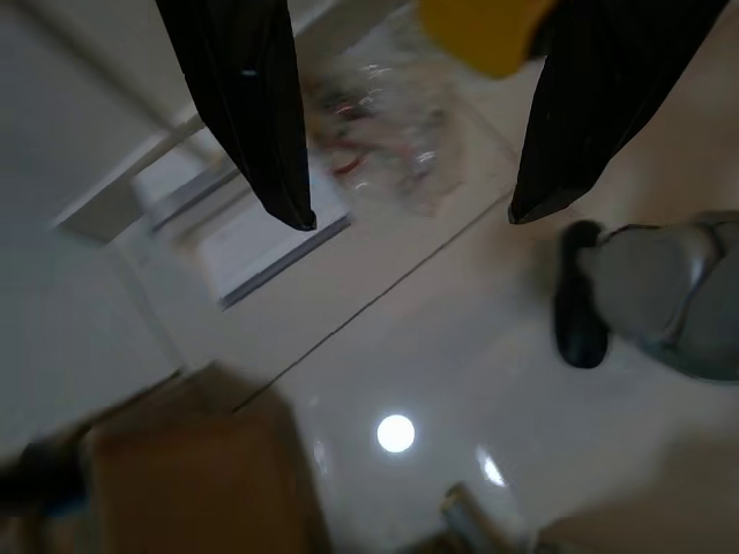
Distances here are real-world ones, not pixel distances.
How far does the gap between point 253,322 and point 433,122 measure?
1.200 feet

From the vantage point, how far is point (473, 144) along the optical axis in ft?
2.032

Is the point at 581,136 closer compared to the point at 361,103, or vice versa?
the point at 581,136

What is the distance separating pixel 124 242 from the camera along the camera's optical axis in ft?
2.286

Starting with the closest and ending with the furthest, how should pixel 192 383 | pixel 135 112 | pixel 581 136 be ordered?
pixel 581 136, pixel 135 112, pixel 192 383

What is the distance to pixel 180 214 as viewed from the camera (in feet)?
1.997

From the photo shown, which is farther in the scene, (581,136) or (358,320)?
(358,320)

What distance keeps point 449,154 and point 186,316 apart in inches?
16.97

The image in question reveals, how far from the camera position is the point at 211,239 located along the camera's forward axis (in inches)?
25.35

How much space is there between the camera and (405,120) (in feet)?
2.002

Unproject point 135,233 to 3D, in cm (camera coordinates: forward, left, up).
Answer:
(69.5, 35.8, 7.8)

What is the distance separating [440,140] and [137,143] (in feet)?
1.291

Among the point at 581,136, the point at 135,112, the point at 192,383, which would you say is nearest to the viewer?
the point at 581,136

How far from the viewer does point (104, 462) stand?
13.23 inches

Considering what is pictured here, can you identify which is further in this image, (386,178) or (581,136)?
(386,178)

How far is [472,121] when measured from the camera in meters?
0.625

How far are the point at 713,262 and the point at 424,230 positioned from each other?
391 mm

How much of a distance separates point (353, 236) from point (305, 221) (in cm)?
53.0

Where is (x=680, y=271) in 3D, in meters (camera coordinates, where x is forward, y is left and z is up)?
(0.261, -0.179, 0.008)

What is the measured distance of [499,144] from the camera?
61.7 centimetres

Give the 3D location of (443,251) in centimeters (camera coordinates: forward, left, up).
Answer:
(61.2, -9.9, 4.5)

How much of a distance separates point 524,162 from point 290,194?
0.054 metres

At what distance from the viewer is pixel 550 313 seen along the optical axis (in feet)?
1.926
